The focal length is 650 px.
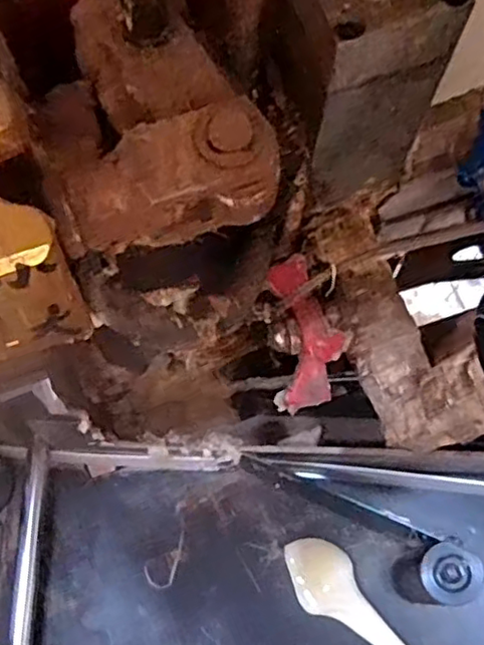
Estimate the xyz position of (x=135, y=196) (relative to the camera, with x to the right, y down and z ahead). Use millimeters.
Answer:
(-26, -28, 161)

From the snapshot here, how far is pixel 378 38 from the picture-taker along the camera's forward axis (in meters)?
0.172

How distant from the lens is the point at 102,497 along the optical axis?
0.290 m

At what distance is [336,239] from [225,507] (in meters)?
0.131

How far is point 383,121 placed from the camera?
20.2cm

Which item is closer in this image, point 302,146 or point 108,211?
point 108,211

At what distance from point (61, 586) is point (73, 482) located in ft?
0.156

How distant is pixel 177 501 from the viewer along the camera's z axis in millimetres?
289

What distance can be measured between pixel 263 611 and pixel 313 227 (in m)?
0.164

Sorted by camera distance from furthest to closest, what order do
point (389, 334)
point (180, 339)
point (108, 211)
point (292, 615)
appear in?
1. point (292, 615)
2. point (389, 334)
3. point (180, 339)
4. point (108, 211)

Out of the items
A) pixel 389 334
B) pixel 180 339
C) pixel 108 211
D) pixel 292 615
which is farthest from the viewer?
pixel 292 615

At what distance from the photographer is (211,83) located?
0.178 metres

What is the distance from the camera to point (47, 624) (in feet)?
0.867

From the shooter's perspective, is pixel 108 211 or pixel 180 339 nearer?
pixel 108 211

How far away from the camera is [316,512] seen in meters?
0.290

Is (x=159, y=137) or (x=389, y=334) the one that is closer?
(x=159, y=137)

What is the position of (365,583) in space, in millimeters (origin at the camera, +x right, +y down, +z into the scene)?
(55, 116, 276)

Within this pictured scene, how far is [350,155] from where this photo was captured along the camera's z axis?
0.211 m

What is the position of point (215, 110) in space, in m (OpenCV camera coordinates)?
(-0.007, -0.048, 0.166)

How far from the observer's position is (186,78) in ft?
0.586

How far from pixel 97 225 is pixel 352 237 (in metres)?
0.100

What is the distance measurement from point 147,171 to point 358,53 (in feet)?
0.190

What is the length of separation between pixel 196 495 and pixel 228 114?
18.0 centimetres
